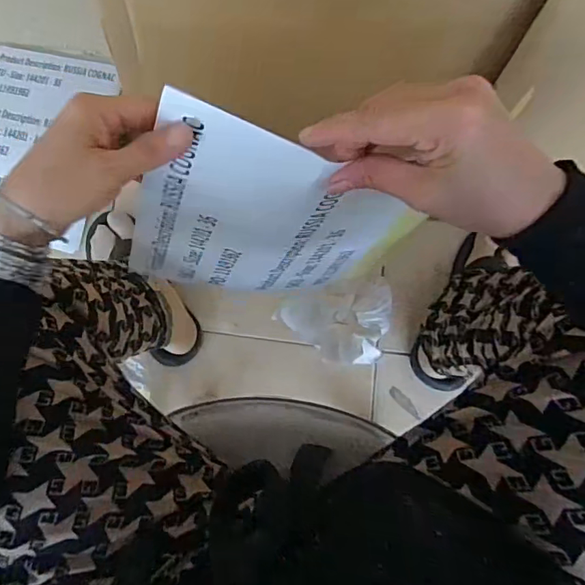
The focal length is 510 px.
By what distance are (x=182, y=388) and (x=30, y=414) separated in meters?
0.39

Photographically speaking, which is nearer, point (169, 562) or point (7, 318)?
point (7, 318)

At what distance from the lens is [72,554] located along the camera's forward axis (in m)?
0.36

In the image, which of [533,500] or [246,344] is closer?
[533,500]

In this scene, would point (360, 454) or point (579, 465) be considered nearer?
point (579, 465)

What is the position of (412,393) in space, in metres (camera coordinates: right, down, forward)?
(0.154, 0.130, 0.744)

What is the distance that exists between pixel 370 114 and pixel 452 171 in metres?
0.05

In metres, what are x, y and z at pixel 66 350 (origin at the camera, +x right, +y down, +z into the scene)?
(-0.166, 0.042, 0.356)

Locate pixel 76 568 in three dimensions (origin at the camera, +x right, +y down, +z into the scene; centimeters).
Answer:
(-15.2, 18.8, 36.0)

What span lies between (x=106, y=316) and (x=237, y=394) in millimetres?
308

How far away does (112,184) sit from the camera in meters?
0.27

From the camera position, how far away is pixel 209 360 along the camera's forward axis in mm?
722

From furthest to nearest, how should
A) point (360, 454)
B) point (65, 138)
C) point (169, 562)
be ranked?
point (360, 454)
point (169, 562)
point (65, 138)

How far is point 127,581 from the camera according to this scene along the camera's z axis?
37.2 centimetres

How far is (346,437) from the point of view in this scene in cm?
55.9

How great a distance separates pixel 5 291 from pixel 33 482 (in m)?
0.13

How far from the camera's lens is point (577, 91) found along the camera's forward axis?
1082mm

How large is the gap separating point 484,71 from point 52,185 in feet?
1.38

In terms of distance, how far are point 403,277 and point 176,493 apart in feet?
1.52

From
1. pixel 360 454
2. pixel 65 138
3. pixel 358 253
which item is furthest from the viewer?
pixel 360 454

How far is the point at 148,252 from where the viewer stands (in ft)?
1.33

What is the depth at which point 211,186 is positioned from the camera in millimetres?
317

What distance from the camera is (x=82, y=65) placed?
27.92 inches
